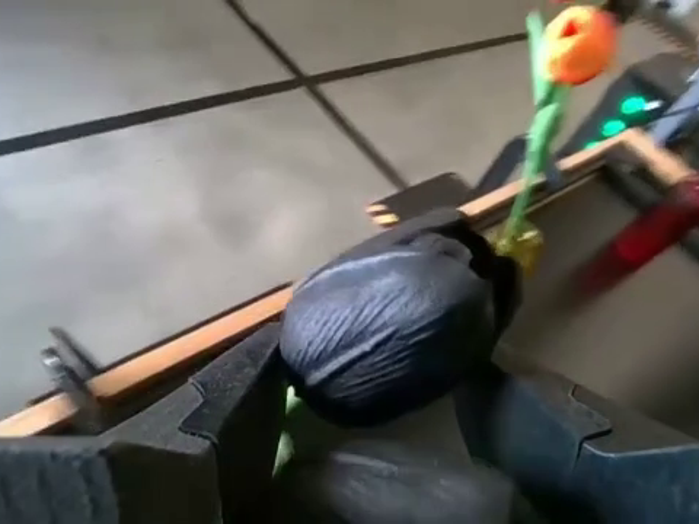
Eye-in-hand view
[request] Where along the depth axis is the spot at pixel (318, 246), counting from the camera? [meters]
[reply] The spot at pixel (318, 246) sits about 1.617 m away.
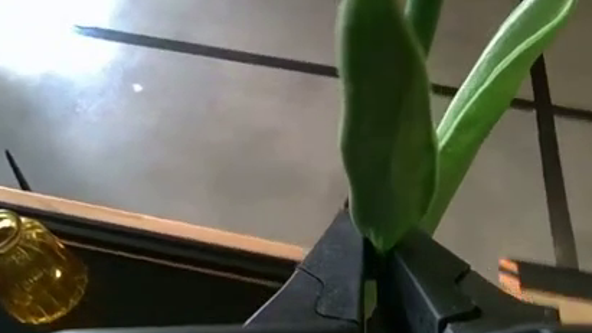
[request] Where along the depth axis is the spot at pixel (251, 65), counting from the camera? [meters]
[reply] The spot at pixel (251, 65) sits about 2.012 m away.
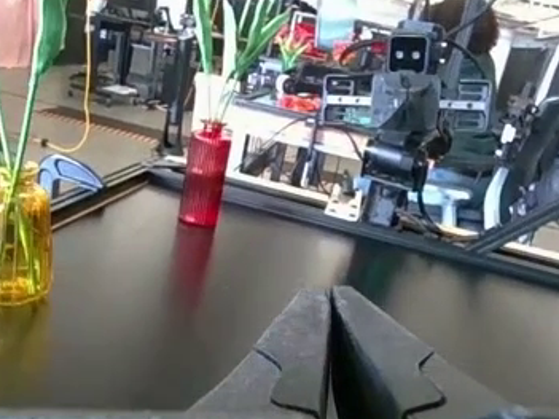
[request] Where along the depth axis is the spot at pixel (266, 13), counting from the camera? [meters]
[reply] The spot at pixel (266, 13) sits about 0.601 m away.
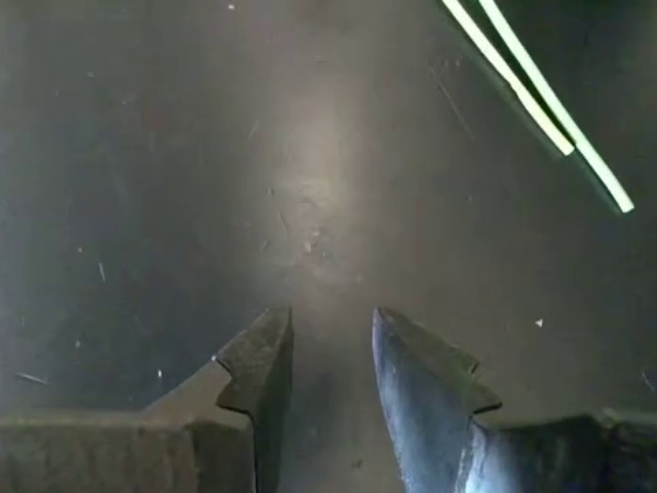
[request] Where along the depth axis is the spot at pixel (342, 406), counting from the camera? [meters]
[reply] The spot at pixel (342, 406) sits about 0.173 m away.
